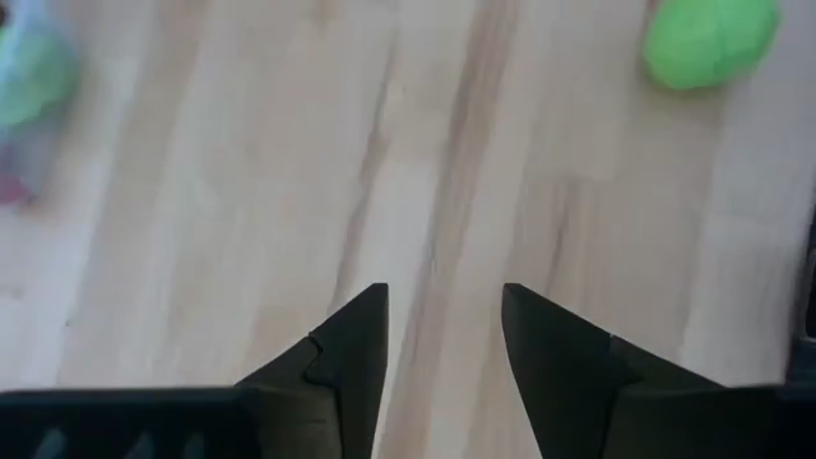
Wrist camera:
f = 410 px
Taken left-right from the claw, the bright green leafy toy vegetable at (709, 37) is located 124 millimetres right.
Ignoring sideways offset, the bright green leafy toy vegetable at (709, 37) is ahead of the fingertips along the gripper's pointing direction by 107 millimetres.
